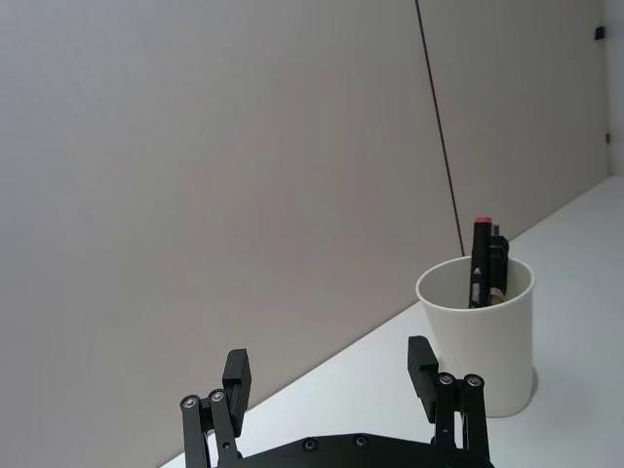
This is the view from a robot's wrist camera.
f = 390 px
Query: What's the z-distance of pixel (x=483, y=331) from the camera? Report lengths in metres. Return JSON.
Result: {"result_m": 0.273}
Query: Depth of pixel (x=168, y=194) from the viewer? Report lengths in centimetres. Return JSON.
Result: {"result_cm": 33.2}
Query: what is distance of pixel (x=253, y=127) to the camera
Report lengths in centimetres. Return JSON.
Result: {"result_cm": 36.3}
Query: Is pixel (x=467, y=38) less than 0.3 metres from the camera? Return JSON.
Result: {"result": false}
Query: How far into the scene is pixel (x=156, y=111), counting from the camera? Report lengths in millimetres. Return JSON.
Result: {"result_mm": 320}
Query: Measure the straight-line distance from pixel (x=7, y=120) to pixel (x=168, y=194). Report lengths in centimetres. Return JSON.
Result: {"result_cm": 12.1}
